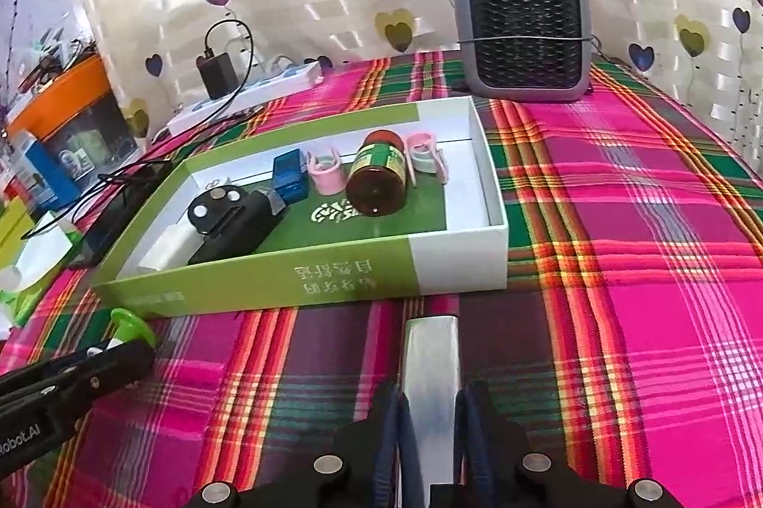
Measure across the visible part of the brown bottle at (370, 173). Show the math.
Real span ≈ 3.0 cm
Edge pixels: (349, 173), (405, 173)
Span in pixels = 405 − 349 = 56 px
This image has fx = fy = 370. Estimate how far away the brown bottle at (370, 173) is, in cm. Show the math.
Distance from the camera = focal length × real span ÷ span in pixels = 370 × 3.0 ÷ 56 = 19.8 cm
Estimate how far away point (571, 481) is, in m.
0.071
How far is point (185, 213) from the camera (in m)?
0.253
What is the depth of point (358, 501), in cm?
7.0
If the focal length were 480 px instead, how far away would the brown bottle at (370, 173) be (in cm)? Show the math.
Distance from the camera = focal length × real span ÷ span in pixels = 480 × 3.0 ÷ 56 = 25.7 cm
